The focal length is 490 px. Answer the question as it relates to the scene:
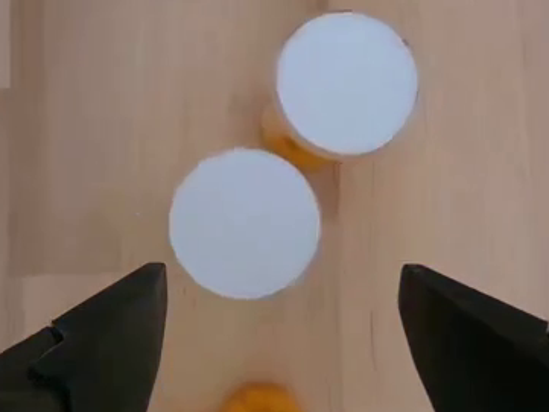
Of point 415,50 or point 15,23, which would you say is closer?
point 15,23

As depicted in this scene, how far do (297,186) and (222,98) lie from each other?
81 millimetres

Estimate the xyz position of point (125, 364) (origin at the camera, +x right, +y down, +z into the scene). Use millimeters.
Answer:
(-24, 25, 77)

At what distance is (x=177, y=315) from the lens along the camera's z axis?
20.6 cm

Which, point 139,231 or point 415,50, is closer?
point 139,231

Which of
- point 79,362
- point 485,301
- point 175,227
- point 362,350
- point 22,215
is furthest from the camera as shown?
point 362,350

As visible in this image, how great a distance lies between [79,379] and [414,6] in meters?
0.221

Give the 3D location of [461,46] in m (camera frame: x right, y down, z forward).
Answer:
(0.086, -0.074, 0.230)

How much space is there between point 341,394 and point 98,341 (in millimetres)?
170

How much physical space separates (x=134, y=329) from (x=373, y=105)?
0.103m

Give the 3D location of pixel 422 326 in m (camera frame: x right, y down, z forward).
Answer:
(0.028, 0.023, 0.097)

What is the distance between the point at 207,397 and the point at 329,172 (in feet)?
0.360

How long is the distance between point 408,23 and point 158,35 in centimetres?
11.4

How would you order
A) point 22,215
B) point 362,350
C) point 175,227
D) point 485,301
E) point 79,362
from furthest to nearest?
point 362,350, point 22,215, point 175,227, point 485,301, point 79,362

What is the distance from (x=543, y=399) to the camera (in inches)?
2.59

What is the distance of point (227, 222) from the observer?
14.5 centimetres

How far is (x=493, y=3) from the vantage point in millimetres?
234

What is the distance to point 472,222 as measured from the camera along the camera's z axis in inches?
8.96

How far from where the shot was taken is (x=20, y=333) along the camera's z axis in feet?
0.641

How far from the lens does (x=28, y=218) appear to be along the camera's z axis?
0.197 meters

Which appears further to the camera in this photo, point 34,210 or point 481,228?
point 481,228

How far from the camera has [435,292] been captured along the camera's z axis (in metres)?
0.091

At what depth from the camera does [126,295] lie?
8.4 cm
